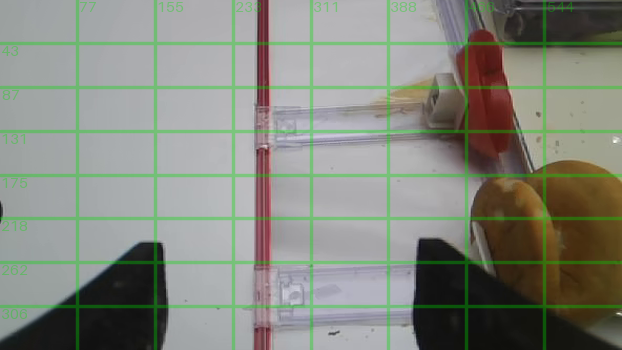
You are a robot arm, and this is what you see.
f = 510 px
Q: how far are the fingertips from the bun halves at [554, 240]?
0.179 metres.
